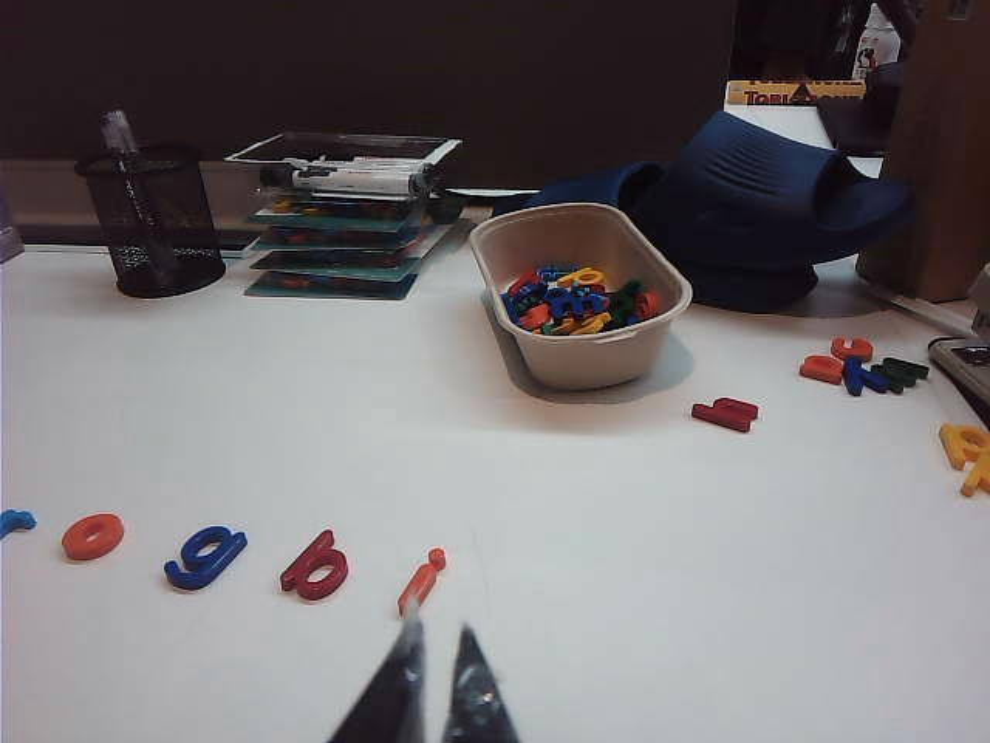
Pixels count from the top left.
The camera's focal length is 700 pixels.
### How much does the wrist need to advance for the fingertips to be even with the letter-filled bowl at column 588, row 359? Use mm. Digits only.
276

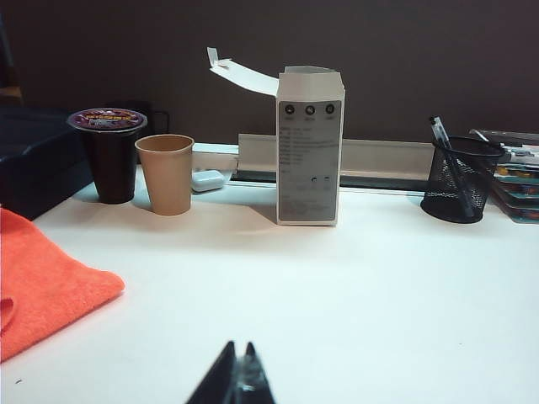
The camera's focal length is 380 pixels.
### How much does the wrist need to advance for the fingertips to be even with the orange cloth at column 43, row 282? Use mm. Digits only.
209

